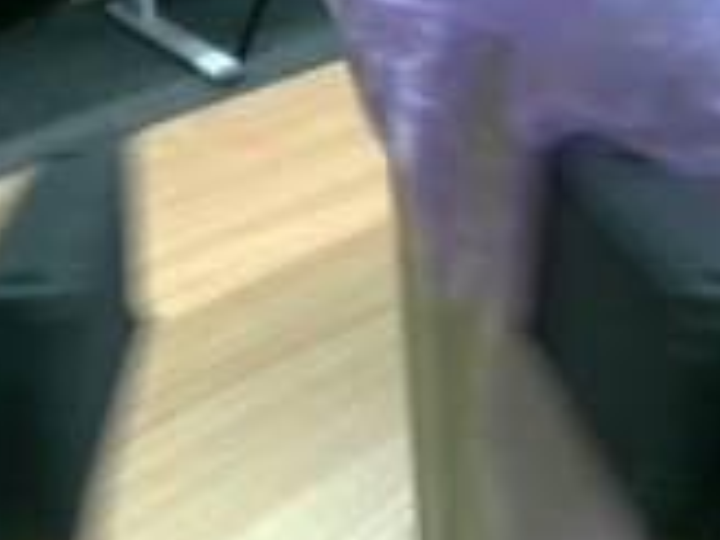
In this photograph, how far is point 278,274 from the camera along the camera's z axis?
15.52 inches

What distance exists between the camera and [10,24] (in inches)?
84.52

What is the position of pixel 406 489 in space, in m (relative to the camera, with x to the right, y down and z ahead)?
(0.013, 0.069, 0.309)

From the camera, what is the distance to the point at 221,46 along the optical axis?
80.46 inches

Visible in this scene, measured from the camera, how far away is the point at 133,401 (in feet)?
1.099

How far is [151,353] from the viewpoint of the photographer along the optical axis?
354mm

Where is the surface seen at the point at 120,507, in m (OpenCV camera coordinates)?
(-0.076, 0.074, 0.299)

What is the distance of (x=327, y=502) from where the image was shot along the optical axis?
304 mm

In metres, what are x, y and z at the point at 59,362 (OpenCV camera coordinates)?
(-0.025, 0.008, 0.078)

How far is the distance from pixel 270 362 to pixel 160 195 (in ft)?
0.411

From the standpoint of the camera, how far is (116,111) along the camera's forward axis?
71.75 inches

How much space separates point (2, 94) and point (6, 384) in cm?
196.3

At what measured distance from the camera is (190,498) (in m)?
0.303

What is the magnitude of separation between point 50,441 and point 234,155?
397 millimetres

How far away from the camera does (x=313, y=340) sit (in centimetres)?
36.2
